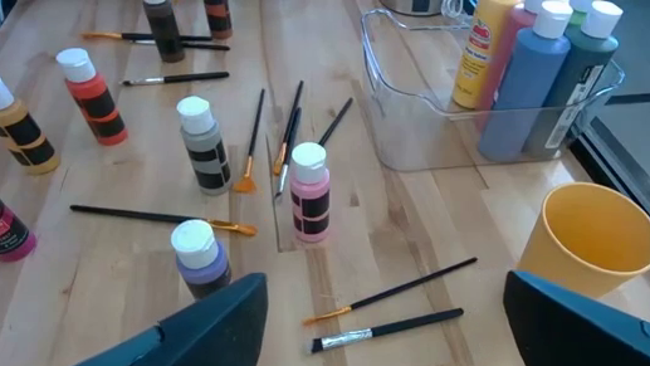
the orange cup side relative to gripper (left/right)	right
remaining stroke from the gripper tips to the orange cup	204 millimetres
